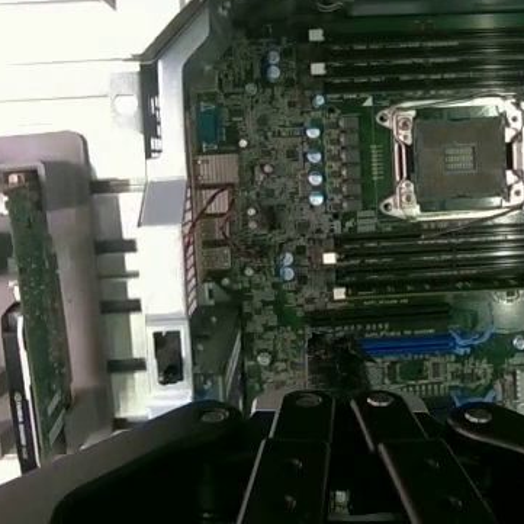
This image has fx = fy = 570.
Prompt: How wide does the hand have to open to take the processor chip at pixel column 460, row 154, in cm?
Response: approx. 6 centimeters

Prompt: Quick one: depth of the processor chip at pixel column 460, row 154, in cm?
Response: approx. 36 centimeters

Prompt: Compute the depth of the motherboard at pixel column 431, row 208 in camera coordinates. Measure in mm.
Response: approx. 361 millimeters

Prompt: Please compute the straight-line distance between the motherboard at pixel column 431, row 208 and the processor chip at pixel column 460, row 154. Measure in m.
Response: approx. 0.04 meters

